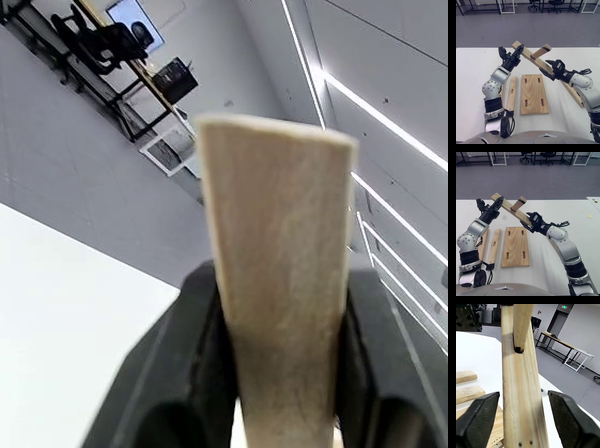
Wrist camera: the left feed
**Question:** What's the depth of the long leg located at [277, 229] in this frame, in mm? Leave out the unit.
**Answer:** 58

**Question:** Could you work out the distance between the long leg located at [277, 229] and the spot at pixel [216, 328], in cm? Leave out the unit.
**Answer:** 2.4

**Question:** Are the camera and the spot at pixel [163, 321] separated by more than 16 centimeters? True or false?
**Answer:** False.

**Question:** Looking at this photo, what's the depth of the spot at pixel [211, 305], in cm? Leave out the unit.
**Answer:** 6.6

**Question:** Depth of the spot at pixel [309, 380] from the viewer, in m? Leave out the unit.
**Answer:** 0.067

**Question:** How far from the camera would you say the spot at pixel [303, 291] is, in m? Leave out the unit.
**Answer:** 0.060

